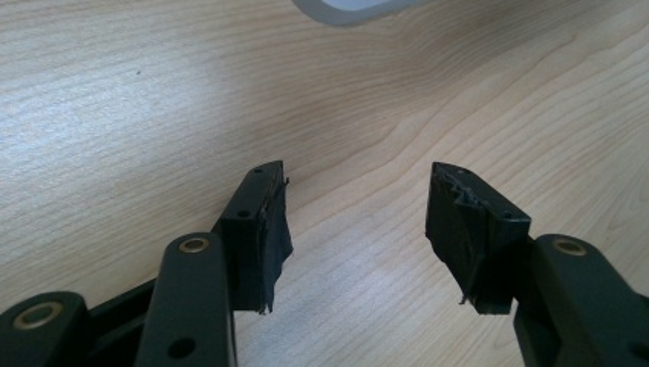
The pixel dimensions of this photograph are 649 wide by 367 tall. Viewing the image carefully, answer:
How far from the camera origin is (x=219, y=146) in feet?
0.380

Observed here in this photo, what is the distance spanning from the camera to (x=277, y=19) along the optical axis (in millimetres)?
124

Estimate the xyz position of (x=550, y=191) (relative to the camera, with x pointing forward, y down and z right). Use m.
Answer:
(0.196, 0.005, 0.134)

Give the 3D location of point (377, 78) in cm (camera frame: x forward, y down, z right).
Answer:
(14.4, -4.6, 2.3)

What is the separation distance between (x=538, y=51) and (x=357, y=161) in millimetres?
139

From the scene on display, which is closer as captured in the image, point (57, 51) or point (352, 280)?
point (57, 51)

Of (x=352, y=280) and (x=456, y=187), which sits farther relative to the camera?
(x=352, y=280)

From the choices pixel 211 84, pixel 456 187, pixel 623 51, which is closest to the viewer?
pixel 456 187

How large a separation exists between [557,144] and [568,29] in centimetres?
7.3

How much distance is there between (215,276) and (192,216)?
55 mm

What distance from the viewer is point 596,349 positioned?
4.8 cm

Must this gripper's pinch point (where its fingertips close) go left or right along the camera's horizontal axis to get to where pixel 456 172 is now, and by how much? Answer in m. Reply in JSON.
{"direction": "right", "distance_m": 0.029}

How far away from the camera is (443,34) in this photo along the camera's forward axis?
160mm

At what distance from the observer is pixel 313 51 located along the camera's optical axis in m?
0.131

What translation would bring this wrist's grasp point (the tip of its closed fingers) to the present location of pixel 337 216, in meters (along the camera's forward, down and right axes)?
(0.024, 0.011, -0.005)

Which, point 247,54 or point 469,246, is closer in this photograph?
point 469,246

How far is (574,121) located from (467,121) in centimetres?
9.4

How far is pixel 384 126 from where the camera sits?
145mm

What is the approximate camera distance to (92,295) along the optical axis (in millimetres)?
99

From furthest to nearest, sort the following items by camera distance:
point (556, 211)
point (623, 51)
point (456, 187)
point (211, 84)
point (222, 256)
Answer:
point (623, 51) > point (556, 211) > point (211, 84) > point (456, 187) > point (222, 256)

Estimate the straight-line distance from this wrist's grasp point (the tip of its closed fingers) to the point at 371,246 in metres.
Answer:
0.041

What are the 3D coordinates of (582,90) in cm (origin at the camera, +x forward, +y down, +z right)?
(21.1, -6.0, 16.5)

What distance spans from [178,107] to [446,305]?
0.477ft

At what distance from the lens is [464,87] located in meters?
0.166

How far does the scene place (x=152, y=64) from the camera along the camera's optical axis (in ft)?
0.349

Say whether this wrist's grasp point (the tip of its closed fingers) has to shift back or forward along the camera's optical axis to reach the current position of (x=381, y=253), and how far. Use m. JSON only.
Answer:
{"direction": "forward", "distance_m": 0.033}

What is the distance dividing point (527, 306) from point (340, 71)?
0.342ft
